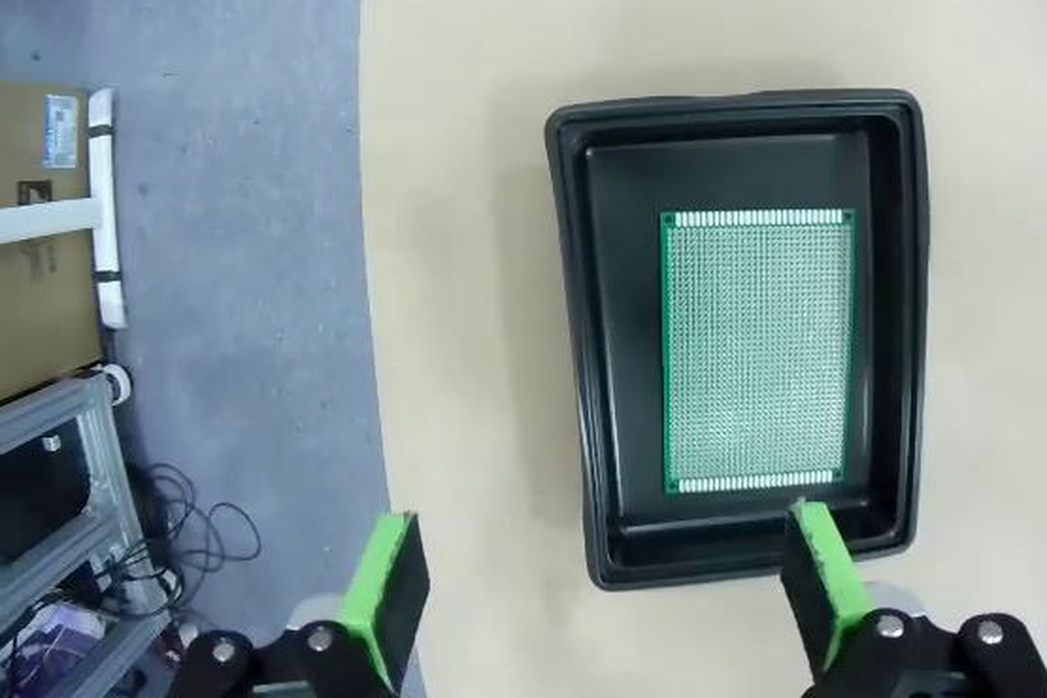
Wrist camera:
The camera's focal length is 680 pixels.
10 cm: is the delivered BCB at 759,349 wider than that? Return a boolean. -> false
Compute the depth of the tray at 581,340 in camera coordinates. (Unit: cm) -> Close to 24.1 cm.
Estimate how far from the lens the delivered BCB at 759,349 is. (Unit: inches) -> The delivered BCB at 759,349 sits about 10.7 in away.
